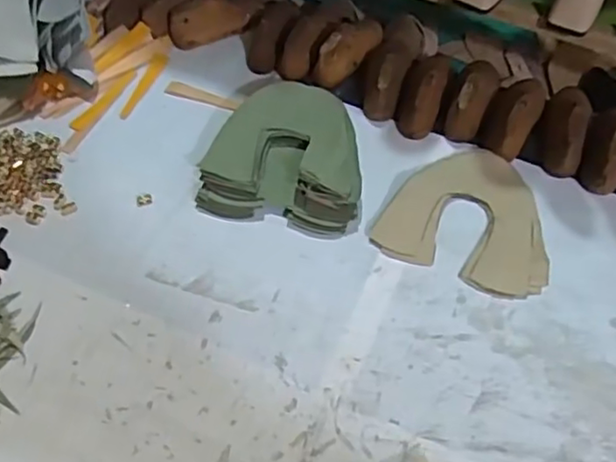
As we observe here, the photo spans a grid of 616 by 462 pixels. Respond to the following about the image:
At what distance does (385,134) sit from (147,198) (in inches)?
11.37

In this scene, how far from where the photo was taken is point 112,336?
2.008 ft

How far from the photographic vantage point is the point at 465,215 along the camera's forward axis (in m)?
0.698

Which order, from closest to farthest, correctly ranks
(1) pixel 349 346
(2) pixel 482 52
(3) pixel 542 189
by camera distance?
(1) pixel 349 346, (3) pixel 542 189, (2) pixel 482 52

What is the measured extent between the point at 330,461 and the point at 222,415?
0.103 meters

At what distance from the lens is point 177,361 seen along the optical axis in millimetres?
599

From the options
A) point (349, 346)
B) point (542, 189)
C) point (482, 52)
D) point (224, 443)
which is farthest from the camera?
point (482, 52)

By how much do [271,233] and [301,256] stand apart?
1.71 inches

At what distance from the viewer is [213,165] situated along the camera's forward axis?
68.7 centimetres

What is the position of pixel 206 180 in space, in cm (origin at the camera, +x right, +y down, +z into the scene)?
(-11.0, -5.5, 69.5)

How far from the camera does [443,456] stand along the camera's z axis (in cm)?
55.5

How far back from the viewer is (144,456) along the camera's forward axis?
546 millimetres

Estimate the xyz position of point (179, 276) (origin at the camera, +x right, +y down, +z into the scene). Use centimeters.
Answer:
(-13.1, 4.6, 65.3)

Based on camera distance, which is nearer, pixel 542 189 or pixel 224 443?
pixel 224 443

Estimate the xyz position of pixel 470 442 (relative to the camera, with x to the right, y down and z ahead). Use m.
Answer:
(0.140, 0.183, 0.564)

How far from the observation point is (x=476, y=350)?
2.008 ft

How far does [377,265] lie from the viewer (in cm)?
66.7

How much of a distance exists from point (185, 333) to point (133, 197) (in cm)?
18.5

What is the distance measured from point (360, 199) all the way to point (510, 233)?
0.528ft

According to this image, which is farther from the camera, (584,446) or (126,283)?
(126,283)

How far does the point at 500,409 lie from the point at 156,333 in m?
0.324

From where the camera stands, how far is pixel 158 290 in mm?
642

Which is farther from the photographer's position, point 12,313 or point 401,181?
point 401,181
